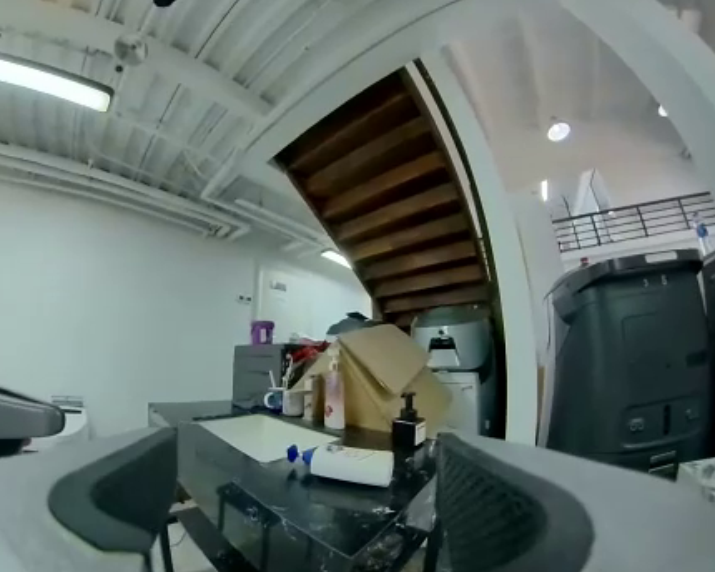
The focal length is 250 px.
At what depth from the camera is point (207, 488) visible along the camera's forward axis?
0.354 meters

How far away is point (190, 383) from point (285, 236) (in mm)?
2286

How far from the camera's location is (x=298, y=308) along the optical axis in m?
3.544

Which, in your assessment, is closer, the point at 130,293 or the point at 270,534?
the point at 270,534

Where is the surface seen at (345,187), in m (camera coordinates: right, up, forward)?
(-0.092, 0.874, 2.177)

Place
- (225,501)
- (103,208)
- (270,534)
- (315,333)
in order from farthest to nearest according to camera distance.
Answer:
1. (315,333)
2. (103,208)
3. (225,501)
4. (270,534)

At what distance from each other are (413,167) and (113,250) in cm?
281.3

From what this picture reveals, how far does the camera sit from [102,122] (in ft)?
4.011

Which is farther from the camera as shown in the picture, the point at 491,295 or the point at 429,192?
the point at 491,295

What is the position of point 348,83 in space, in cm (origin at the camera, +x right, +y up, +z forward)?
(-0.6, 123.7, 135.2)

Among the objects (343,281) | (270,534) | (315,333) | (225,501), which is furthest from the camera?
(343,281)

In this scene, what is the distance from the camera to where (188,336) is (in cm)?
221.5

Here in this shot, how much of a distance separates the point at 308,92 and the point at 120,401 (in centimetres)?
293.3

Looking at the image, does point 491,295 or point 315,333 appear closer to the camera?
point 491,295

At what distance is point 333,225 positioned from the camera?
8.035 feet

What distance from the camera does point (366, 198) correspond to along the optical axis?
82.96 inches

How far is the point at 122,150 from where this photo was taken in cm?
155.9

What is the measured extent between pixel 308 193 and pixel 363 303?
9.771 ft

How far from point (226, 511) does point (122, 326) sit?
7.866ft

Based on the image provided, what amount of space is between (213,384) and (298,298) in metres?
1.710

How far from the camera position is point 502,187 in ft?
2.844

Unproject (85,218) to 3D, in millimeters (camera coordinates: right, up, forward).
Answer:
(-2550, 751, 1546)

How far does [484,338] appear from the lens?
5.246 feet
